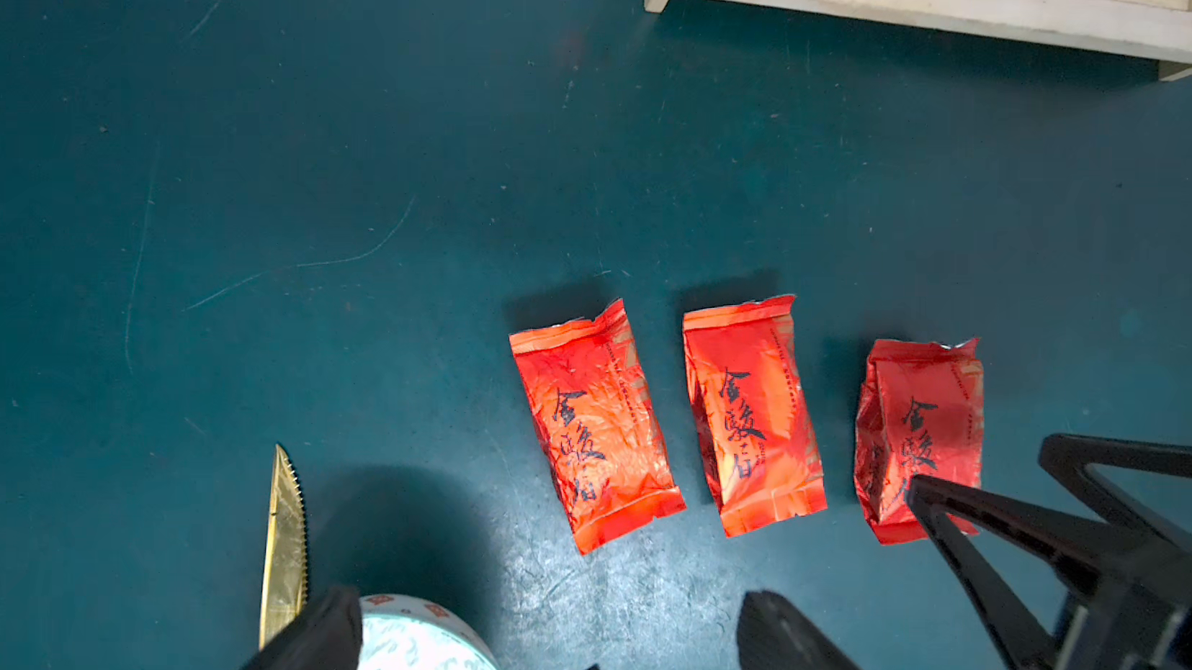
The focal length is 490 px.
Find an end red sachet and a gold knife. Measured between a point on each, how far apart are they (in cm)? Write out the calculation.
End red sachet: at (763, 465), depth ≈ 22.5 cm
Gold knife: at (287, 532), depth ≈ 21.9 cm
Difference in the image plane ≈ 21.9 cm
Depth difference = 22.5 − 21.9 = 0.6 cm
Total distance = √(difference in the image plane² + depth difference²) = √(21.9² + 0.6²) = 21.9 cm
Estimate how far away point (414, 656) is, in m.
0.222
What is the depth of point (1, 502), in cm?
20.6
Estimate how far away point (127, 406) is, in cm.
21.1
